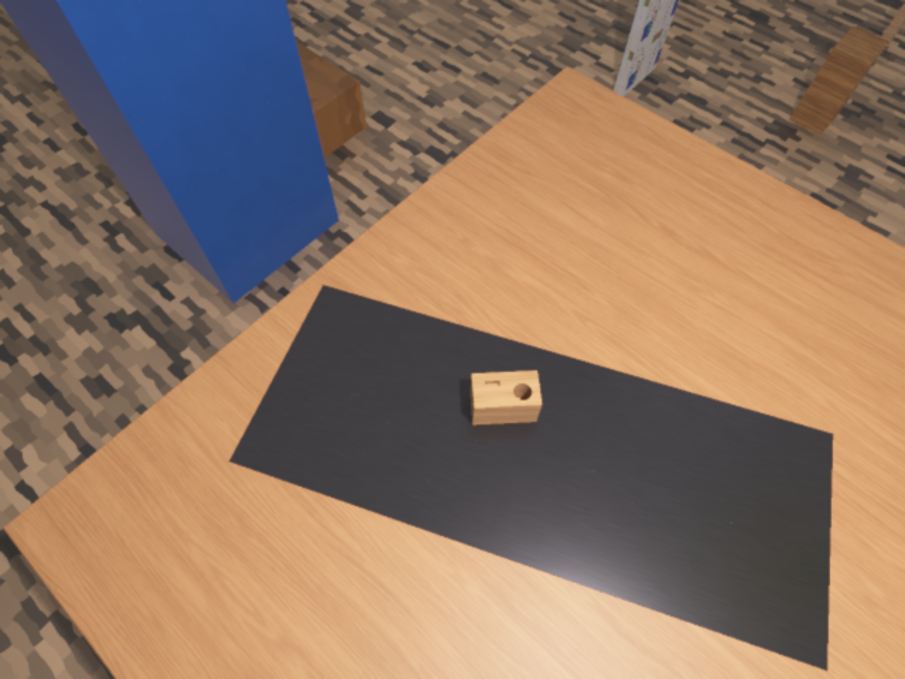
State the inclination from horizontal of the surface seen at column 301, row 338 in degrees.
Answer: 1
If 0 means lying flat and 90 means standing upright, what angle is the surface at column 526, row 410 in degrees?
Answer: 88
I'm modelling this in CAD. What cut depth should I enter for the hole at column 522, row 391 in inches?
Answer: 1.7
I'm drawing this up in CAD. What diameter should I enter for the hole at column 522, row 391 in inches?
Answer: 0.9
